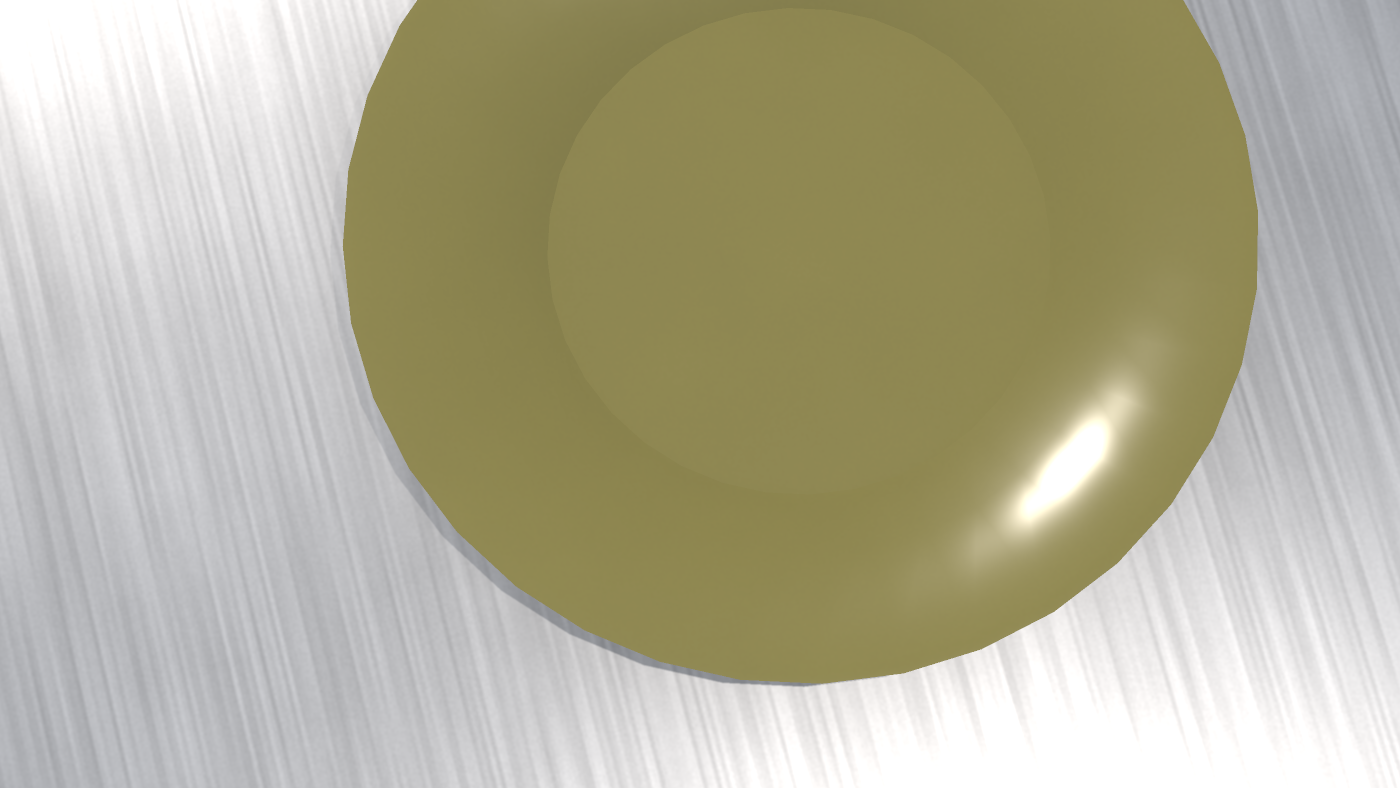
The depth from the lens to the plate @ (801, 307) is 59.1cm.
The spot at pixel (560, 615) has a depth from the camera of 58.4cm.
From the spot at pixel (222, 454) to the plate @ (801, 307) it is 10.1cm.
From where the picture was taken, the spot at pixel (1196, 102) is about 58.8cm away.
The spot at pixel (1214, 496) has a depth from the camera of 58.8cm.
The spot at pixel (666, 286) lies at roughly 59.2cm from the camera.
